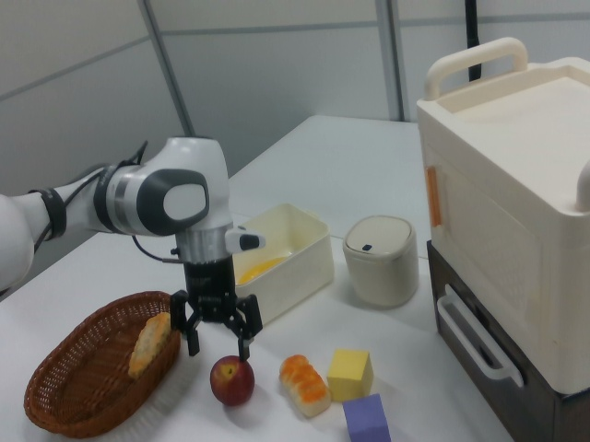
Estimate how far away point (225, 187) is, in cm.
81.5
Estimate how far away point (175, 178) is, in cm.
73.0
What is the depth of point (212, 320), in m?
0.864
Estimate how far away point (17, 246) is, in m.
0.562
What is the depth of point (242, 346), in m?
0.858
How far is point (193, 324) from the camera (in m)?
0.872
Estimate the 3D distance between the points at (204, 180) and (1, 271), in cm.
29.8
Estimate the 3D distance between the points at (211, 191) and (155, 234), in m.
0.106
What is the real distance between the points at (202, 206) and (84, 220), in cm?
16.3
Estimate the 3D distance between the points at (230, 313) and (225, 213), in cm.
15.6
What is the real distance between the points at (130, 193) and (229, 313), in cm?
24.8
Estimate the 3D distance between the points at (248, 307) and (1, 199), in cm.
37.7
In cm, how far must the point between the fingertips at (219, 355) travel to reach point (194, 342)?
4.8
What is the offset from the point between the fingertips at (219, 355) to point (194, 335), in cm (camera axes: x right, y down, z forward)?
-4.2, -3.0, 1.3
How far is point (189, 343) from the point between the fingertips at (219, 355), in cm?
5.3
